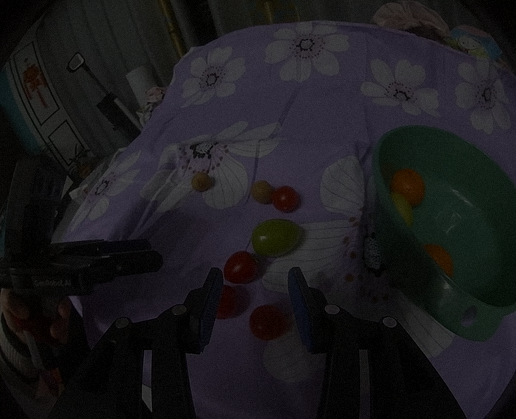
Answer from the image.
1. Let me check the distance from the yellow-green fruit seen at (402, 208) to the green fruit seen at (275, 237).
0.119 m
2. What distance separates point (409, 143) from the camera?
0.157 m
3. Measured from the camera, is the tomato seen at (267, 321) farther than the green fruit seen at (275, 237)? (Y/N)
N
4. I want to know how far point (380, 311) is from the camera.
0.126 m
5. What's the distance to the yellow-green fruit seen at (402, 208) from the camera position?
0.143 m
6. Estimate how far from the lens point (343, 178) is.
0.187 m
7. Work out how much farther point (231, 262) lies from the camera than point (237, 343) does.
0.031 m
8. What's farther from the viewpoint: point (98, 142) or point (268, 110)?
point (98, 142)
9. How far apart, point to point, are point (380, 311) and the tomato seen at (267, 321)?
0.092 m
